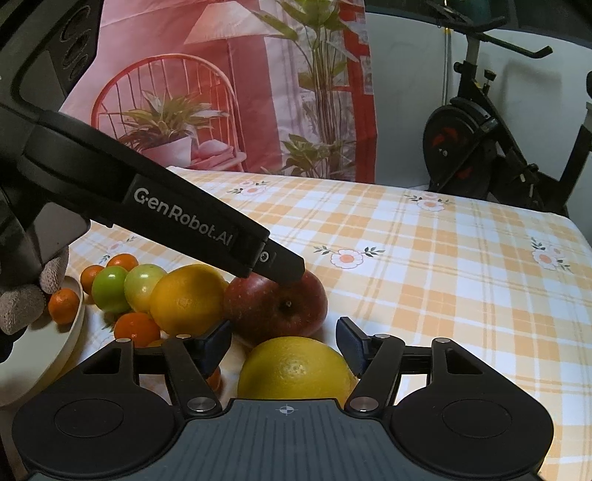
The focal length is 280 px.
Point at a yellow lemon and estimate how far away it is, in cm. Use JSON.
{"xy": [284, 368], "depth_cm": 12.1}
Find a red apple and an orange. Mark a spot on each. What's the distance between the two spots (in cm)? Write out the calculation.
Red apple: pixel (262, 309), depth ≈ 15.6 cm
Orange: pixel (62, 306), depth ≈ 21.2 cm
Gap across the image ≈ 21.4 cm
Depth gap = 21.2 - 15.6 = 5.6 cm
Straight-line distance = sqrt(gap across the image^2 + depth gap^2) = sqrt(21.4^2 + 5.6^2) = 22.1 cm
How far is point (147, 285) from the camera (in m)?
0.207
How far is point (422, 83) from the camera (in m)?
1.095
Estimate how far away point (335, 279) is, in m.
0.239
